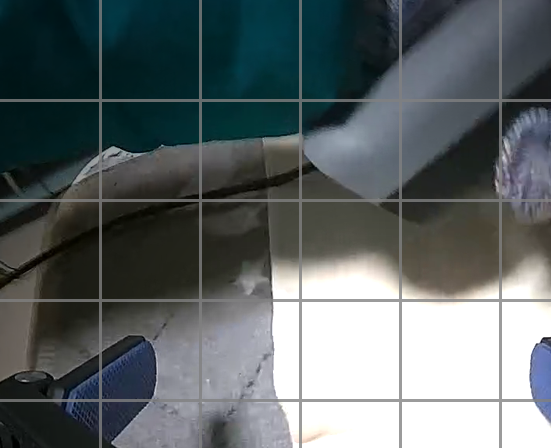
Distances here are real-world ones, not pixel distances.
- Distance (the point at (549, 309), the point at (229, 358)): 8.5 centimeters
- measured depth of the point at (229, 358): 15.6 centimeters
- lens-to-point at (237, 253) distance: 18.5 centimeters
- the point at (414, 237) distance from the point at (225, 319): 5.9 centimeters
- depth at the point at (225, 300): 17.3 centimeters
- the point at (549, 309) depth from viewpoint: 12.9 centimeters
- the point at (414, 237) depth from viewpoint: 16.3 centimeters
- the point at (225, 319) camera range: 16.7 centimeters
